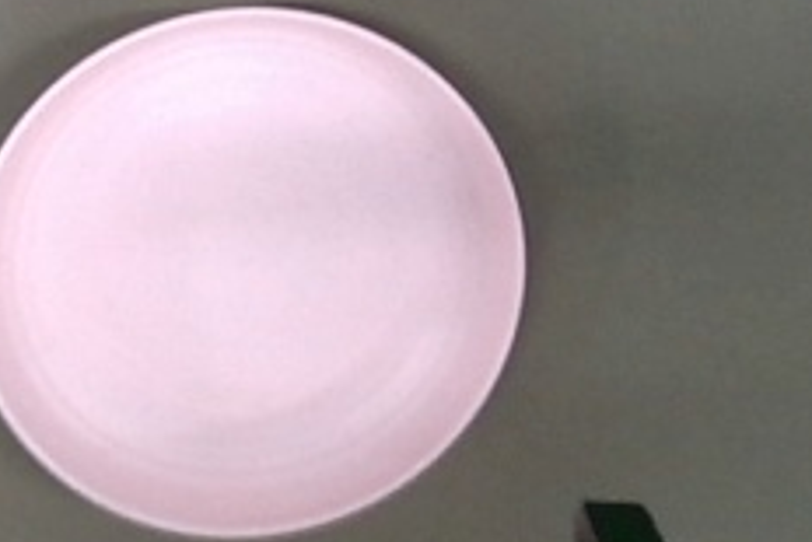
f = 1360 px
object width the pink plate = 0.199 m
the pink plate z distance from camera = 0.503 m
